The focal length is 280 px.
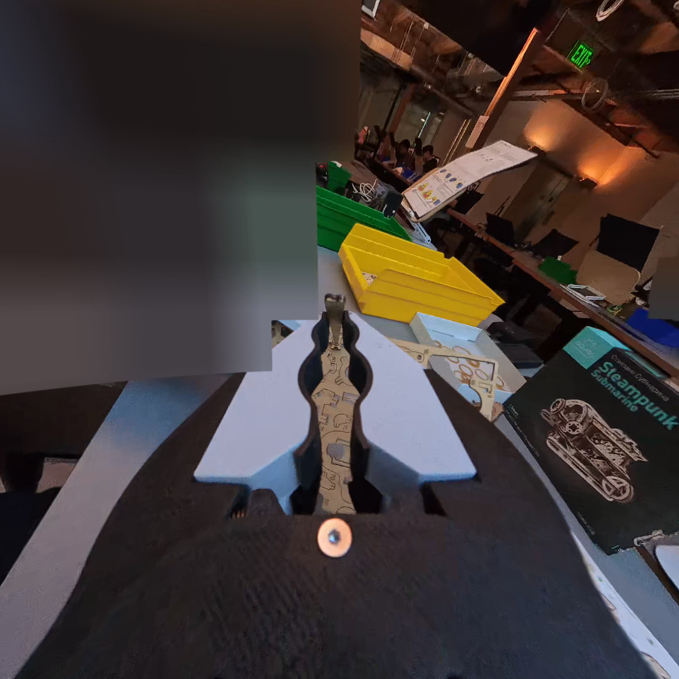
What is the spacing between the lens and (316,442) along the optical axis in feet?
0.26

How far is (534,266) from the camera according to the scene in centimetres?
207.4

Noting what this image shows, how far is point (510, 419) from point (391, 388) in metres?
0.44

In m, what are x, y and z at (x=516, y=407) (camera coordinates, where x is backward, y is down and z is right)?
(-0.433, 0.104, 0.269)

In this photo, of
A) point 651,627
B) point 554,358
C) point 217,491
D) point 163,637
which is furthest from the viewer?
point 554,358

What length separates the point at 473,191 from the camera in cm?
422.8

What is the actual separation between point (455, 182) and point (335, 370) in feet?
3.96

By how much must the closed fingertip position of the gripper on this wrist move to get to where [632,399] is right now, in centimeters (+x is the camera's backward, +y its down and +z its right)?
(-15.7, 7.8, 32.1)

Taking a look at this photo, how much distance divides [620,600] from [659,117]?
285.82 inches

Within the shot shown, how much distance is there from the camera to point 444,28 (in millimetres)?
3795

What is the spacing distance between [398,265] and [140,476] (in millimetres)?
683

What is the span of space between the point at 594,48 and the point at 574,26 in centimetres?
45.3

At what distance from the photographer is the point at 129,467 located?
214 mm

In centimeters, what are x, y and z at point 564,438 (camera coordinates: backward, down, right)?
(-36.5, 12.7, 28.8)

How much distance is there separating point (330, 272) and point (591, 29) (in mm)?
5985

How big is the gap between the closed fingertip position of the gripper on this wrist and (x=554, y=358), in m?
0.38

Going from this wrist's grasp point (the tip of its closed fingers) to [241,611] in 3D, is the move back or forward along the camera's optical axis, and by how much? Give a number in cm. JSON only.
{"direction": "back", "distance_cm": 11.1}

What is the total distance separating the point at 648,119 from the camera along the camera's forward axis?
4467 mm

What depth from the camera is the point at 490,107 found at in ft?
14.28

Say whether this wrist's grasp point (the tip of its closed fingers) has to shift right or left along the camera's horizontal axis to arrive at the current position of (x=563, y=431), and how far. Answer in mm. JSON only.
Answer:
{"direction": "right", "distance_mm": 290}

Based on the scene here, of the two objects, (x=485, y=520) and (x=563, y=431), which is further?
(x=563, y=431)

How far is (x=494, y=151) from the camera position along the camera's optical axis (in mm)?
1149

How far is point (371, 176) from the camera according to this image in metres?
2.00

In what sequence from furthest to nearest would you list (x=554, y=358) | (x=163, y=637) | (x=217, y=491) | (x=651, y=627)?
1. (x=554, y=358)
2. (x=651, y=627)
3. (x=217, y=491)
4. (x=163, y=637)

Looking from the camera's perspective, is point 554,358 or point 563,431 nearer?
point 563,431

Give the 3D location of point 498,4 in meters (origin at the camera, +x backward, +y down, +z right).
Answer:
(-3.662, -4.312, 2.048)

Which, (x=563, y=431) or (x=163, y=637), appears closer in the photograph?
(x=163, y=637)
